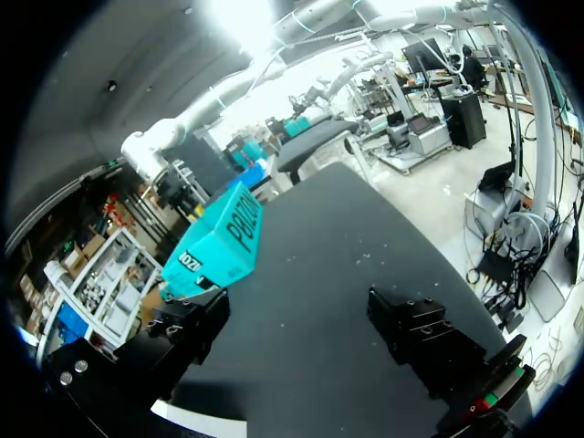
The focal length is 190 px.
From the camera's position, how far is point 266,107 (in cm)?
453.3

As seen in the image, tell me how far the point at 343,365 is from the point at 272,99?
220.63 inches

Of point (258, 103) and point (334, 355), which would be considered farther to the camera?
point (258, 103)

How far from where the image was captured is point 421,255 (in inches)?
10.34

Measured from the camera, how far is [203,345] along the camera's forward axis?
0.232ft

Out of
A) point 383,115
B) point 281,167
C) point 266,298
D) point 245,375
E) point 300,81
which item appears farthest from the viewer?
point 300,81

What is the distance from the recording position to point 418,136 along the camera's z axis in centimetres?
144.2

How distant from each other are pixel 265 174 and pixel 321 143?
0.53 metres

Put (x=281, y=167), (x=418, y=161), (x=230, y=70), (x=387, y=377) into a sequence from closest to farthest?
(x=387, y=377) < (x=281, y=167) < (x=418, y=161) < (x=230, y=70)

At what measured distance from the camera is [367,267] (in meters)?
0.31

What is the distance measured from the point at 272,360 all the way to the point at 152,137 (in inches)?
26.44

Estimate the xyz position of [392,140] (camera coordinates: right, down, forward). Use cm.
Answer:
(113.3, -100.7, 194.3)

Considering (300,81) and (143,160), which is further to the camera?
(300,81)

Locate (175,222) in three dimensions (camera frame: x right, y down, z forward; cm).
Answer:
(-253.5, -5.1, 344.1)

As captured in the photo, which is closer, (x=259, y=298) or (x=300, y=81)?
(x=259, y=298)

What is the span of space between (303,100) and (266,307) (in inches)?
58.59

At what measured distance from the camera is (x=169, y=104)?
322.5cm

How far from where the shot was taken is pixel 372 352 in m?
0.20

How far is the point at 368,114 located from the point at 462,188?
2.24m

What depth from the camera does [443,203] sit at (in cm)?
112.3

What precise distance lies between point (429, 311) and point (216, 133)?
5874mm

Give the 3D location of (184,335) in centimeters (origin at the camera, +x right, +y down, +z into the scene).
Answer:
(-4.6, 4.5, 5.9)

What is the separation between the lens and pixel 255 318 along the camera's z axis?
36.7 centimetres
